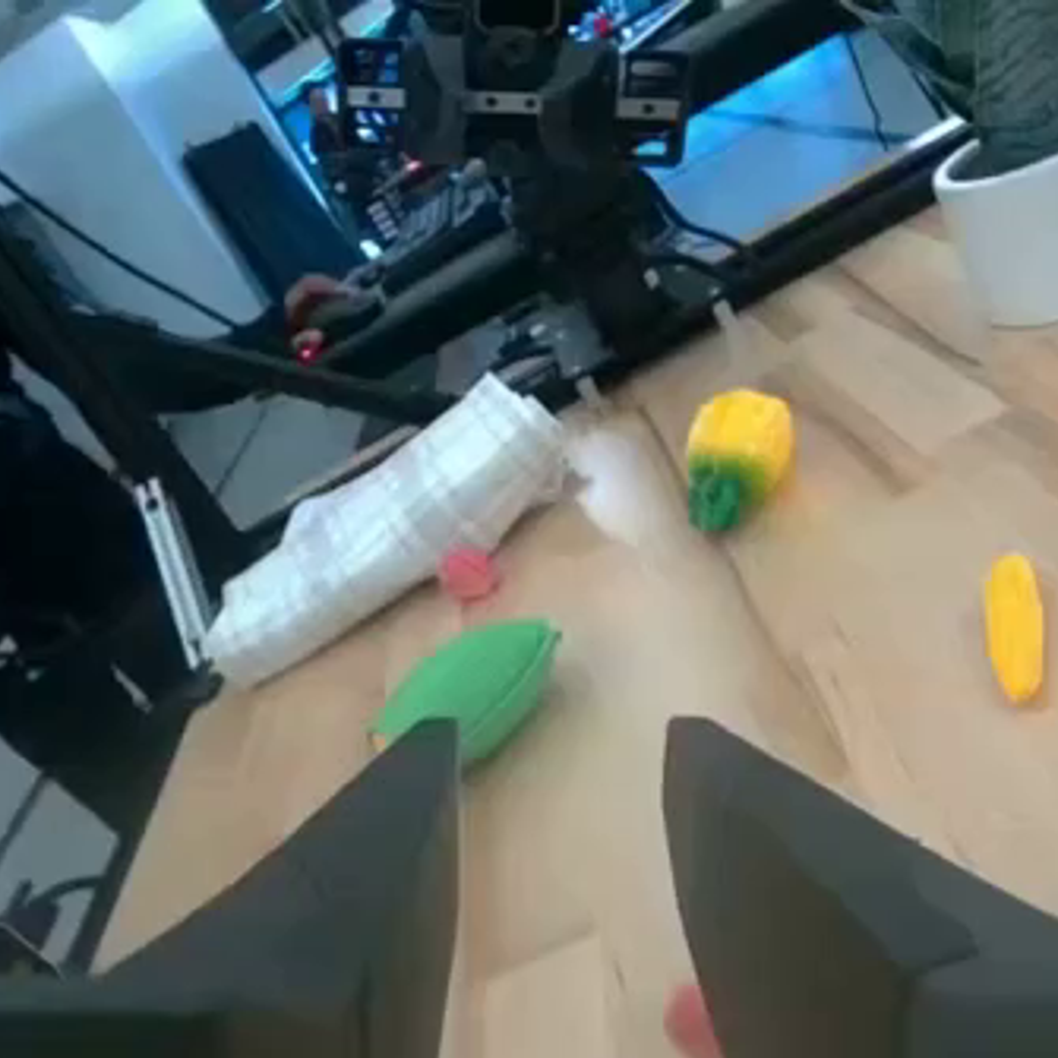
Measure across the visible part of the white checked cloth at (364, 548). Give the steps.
Actual size ≈ 25.1 cm
Edges: (207, 656), (554, 418)
Apparent size = √((554 − 207)² + (656 − 418)²) = 421 px
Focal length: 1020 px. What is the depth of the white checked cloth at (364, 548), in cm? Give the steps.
Depth = focal length × actual size ÷ apparent size = 1020 × 25.1 ÷ 421 = 60.8 cm
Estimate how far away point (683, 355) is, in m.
0.715
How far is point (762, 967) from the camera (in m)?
0.080
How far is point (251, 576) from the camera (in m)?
0.697
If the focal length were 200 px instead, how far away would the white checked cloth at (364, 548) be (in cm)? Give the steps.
Depth = focal length × actual size ÷ apparent size = 200 × 25.1 ÷ 421 = 11.9 cm
